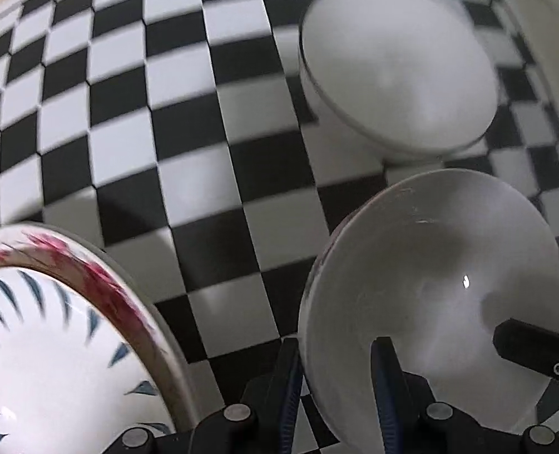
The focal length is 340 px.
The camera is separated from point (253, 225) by 20 cm.
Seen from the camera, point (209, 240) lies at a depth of 19 cm.
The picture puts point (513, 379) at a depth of 11 cm.
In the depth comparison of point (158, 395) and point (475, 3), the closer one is point (158, 395).
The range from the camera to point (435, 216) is 13 cm.
